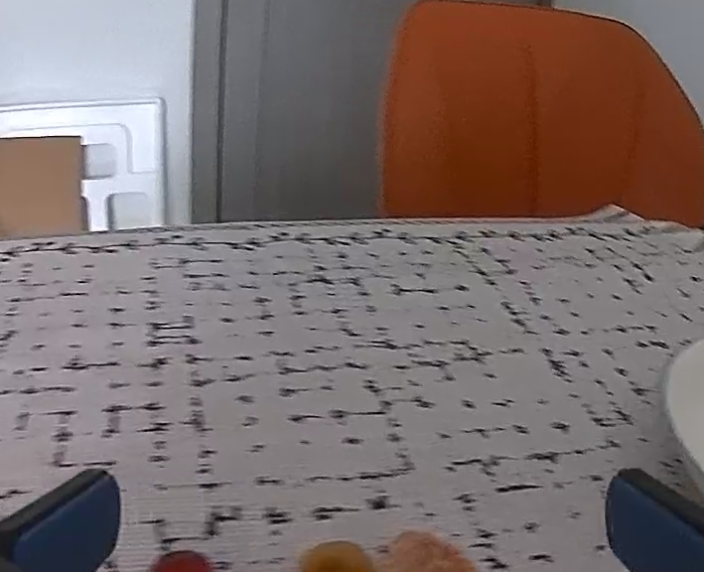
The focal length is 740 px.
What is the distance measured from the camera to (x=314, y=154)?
1786mm

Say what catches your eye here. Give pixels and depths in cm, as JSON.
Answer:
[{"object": "orange chair", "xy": [544, 124], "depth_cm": 88.1}]

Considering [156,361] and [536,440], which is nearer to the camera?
[536,440]

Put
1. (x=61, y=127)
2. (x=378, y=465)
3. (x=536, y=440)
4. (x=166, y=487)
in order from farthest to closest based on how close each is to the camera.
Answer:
(x=61, y=127)
(x=536, y=440)
(x=378, y=465)
(x=166, y=487)

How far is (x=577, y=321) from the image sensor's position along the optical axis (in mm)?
459

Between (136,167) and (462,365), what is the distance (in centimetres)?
143.2

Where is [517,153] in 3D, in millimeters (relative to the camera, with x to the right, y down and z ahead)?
(198, -159, 861)

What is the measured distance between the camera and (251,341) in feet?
1.351

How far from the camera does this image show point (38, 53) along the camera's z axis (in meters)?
1.522

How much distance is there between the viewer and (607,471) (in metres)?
0.333

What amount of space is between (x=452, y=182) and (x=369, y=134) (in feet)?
3.448

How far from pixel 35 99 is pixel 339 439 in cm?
151.6

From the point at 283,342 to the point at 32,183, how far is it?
139.7cm

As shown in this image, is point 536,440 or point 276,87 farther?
point 276,87

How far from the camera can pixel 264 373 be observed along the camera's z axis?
1.252 feet

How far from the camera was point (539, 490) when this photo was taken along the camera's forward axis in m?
0.321

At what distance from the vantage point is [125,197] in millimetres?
1698

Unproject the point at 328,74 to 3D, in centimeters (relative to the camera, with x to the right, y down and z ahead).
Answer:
(-5.8, -50.1, 170.7)
